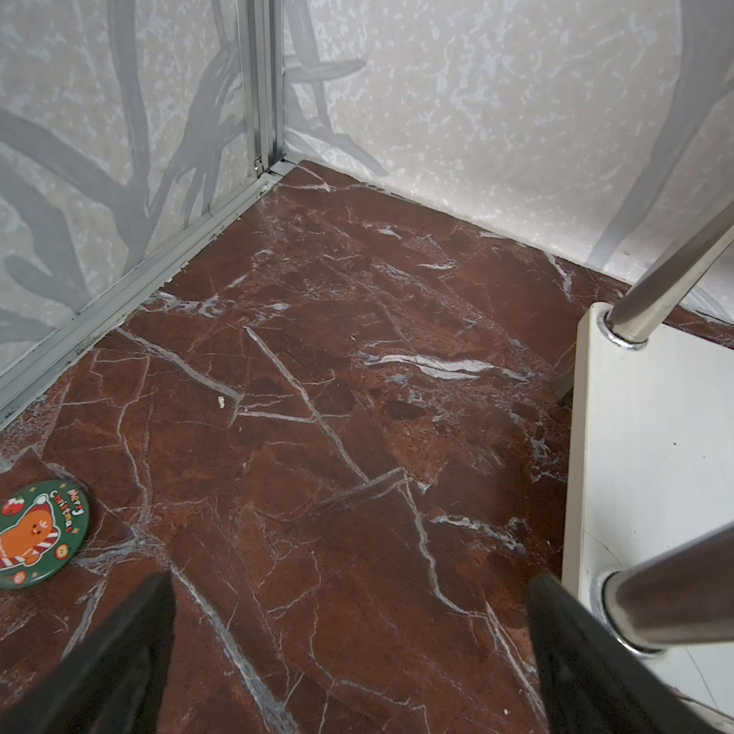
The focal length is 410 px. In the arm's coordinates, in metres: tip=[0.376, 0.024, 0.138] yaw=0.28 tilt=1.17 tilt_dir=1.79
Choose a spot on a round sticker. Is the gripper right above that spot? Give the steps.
Round sticker: pixel (33, 533)
Going straight down, the gripper lands at: (312, 672)
Gap right in the picture ≈ -0.141 m
Gap up in the picture ≈ 0.052 m
Picture right, in the arm's axes = (cos(yaw), sin(yaw)) = (cos(0.28), sin(0.28)) = (0.961, 0.276)
Picture up, in the arm's axes = (-sin(yaw), cos(yaw)) = (-0.276, 0.961)
Move = gap right · picture right + gap up · picture up = -0.141 · (0.961, 0.276) + 0.052 · (-0.276, 0.961) = (-0.150, 0.011) m
New position = tip + move = (0.376, 0.024) + (-0.150, 0.011) = (0.226, 0.035) m
Distance to move = √((-0.150)² + 0.011²) = 0.150 m
Lined up (within 0.02 m)? 0.150 ≥ 0.02, so no
